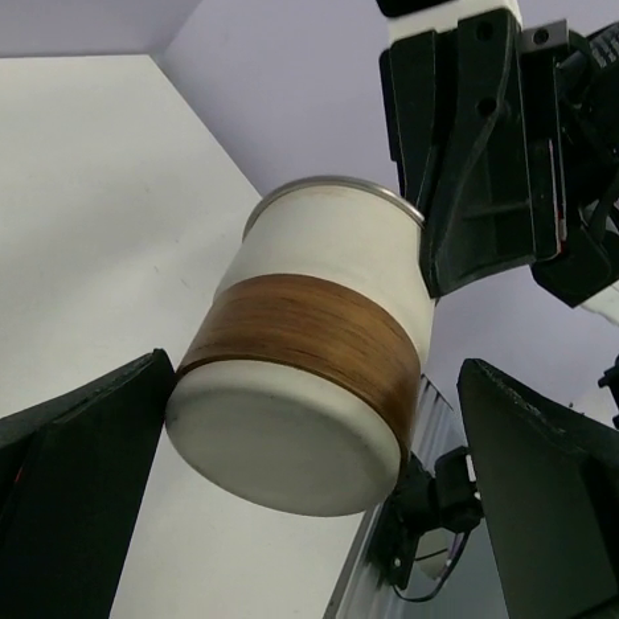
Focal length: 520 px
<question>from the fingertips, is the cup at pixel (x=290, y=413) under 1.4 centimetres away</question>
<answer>no</answer>
